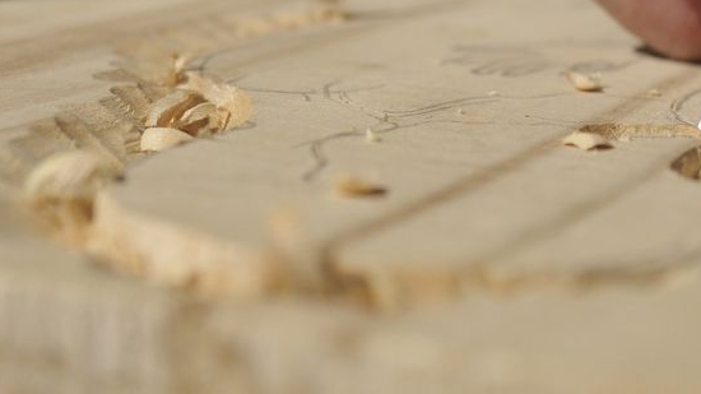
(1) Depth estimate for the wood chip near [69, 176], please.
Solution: That's 0.252 metres.
